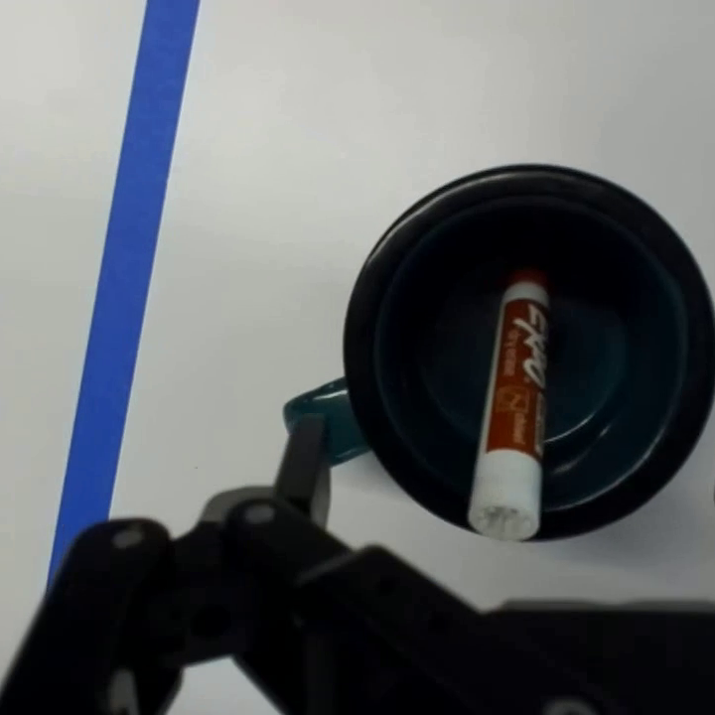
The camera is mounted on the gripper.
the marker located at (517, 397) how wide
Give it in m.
0.017 m
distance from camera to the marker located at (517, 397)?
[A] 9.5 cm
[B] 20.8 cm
[B]
